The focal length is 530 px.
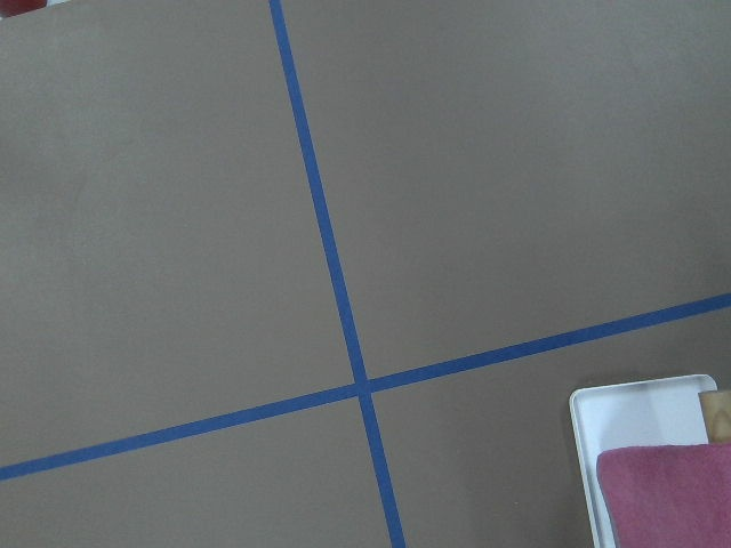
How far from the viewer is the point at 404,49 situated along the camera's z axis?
455 mm

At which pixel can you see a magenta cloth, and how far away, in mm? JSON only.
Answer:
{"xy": [675, 497], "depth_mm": 286}

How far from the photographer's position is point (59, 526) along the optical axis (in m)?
0.404

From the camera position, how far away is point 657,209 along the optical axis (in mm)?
417

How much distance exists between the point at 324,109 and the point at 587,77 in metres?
0.220

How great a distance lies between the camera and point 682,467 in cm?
27.9

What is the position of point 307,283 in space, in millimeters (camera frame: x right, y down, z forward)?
(-47, 5, 424)

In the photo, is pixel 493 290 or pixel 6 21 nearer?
pixel 493 290

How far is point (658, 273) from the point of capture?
40.9 cm

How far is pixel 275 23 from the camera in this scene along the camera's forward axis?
467 mm

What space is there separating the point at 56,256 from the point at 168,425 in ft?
0.562

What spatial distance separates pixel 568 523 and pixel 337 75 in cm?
39.6

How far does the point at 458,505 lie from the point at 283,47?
400 mm

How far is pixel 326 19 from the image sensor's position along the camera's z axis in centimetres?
46.4

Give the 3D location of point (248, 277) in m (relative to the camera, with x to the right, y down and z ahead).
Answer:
(-0.095, 0.001, 0.428)

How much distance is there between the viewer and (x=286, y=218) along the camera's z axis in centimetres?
43.5

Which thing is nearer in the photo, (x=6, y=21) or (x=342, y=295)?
(x=342, y=295)

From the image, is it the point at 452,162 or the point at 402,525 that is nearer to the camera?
the point at 402,525
